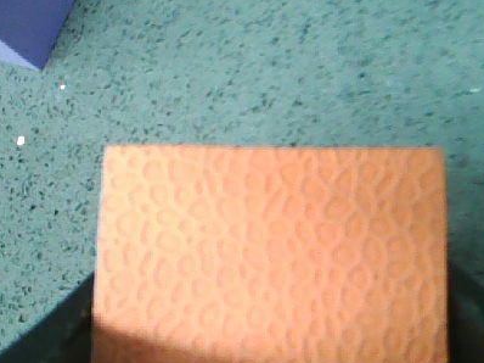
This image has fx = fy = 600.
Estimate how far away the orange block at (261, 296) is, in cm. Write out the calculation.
Actual span ≈ 4.9 cm
Endpoints: (95, 296), (445, 296)
Apparent span = 445 − 95 = 350 px
Distance from the camera = focal length × actual span ÷ apparent span = 600 × 4.9 ÷ 350 = 8.4 cm
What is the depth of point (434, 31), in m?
0.219
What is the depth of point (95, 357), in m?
0.081
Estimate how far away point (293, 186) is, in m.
0.085
